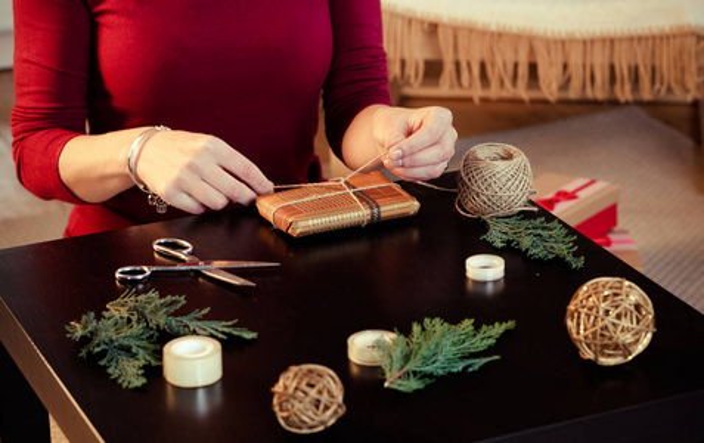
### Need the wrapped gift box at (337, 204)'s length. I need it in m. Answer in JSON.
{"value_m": 0.15}

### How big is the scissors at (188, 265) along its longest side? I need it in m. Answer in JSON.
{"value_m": 0.15}

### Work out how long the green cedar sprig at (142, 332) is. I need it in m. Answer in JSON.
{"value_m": 0.16}

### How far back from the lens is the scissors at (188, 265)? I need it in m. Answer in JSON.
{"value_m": 1.32}

